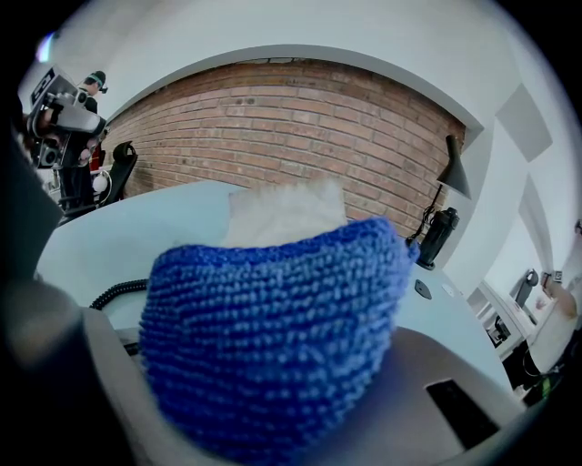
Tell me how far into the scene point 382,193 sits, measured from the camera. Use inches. 21.6 in, roughly.
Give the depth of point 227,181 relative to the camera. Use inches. Roughly 27.8 in from the viewpoint.
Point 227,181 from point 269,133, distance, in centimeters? Looks like 34.5 cm.
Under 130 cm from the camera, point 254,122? Yes
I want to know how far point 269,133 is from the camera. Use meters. It's 0.558 m away.
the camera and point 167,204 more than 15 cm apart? Yes
